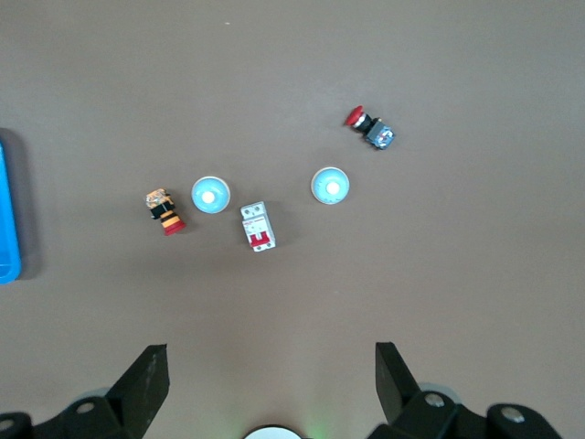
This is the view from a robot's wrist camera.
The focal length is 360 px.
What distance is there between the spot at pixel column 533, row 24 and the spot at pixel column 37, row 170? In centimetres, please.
86.1 centimetres
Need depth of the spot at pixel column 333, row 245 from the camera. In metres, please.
0.642 metres
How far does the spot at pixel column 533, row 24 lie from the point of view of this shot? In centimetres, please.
57.4 centimetres
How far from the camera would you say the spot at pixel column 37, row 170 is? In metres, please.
0.596 metres
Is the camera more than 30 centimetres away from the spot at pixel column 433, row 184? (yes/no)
yes
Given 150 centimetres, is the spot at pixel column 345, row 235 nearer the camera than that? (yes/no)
yes
